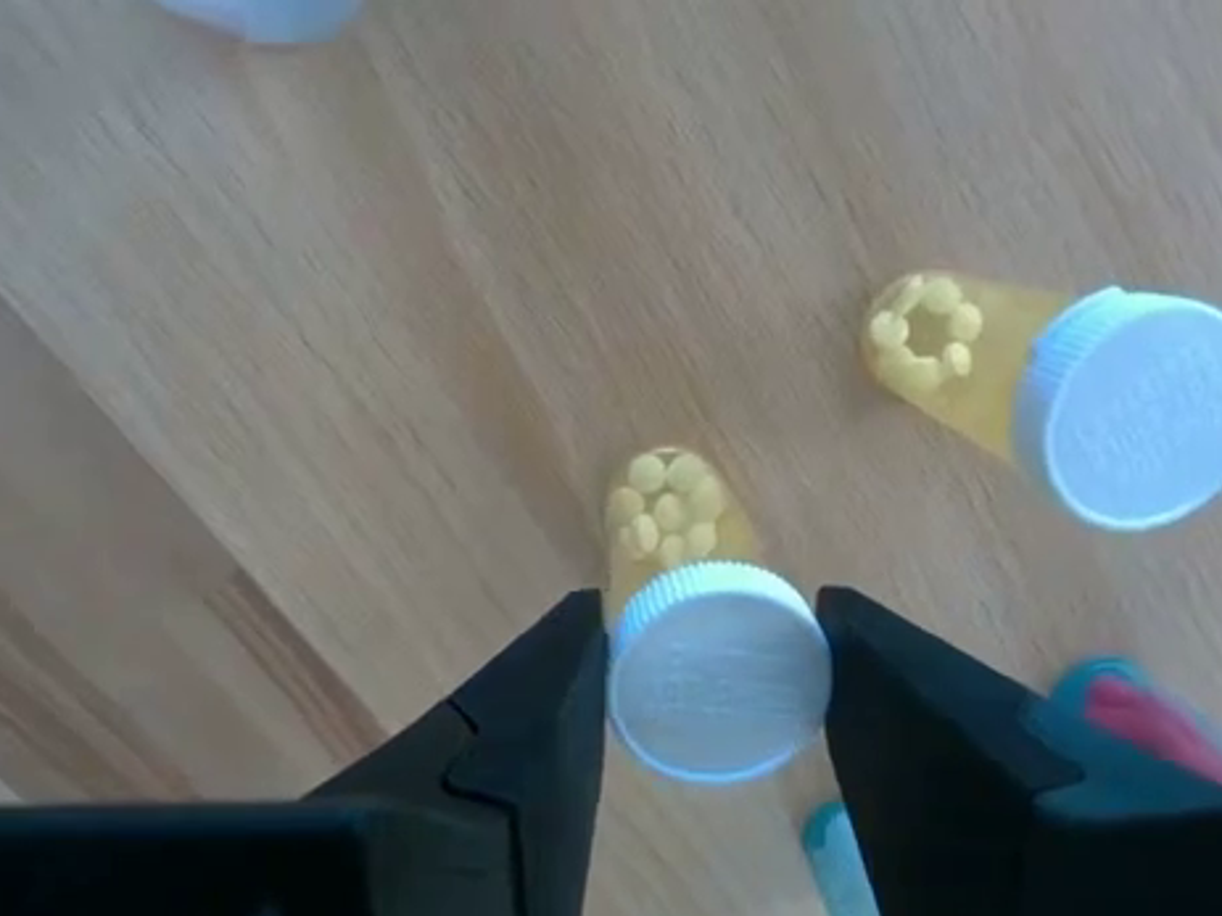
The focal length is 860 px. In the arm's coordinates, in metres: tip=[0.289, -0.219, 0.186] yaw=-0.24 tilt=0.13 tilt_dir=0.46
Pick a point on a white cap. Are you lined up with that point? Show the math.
White cap: at (721, 655)
Spot straight below the gripper: (725, 621)
Error right in the image ~ -0.004 m
Error up in the image ~ 0.002 m
Image right, in the arm's axes = (cos(yaw), sin(yaw)) = (cos(-0.24), sin(-0.24)) = (0.971, -0.238)
Image up, in the arm's axes = (-sin(yaw), cos(yaw)) = (0.238, 0.971)
Move = error right * image right + error up * image up = -0.004 * (0.971, -0.238) + 0.002 * (0.238, 0.971) = (-0.003, 0.003) m
Goal = tip + move = (0.289, -0.219) + (-0.003, 0.003) = (0.286, -0.216) m
Length of the move = sqrt((-0.003)**2 + 0.003**2) = 0.004 m
Lined up (within 0.02 m)? 0.004 < 0.02, so yes
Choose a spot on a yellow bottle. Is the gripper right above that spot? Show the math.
Yellow bottle: at (1104, 384)
Spot straight below the gripper: (725, 621)
Error right in the image ~ 0.038 m
Error up in the image ~ 0.032 m
Image right, in the arm's axes = (cos(yaw), sin(yaw)) = (cos(-0.24), sin(-0.24)) = (0.971, -0.238)
Image up, in the arm's axes = (-sin(yaw), cos(yaw)) = (0.238, 0.971)
Move = error right * image right + error up * image up = 0.038 * (0.971, -0.238) + 0.032 * (0.238, 0.971) = (0.045, 0.022) m
Goal = tip + move = (0.289, -0.219) + (0.045, 0.022) = (0.334, -0.197) m
Length of the move = sqrt(0.045**2 + 0.022**2) = 0.050 m
Lined up (within 0.02 m)? 0.050 >= 0.02, so no
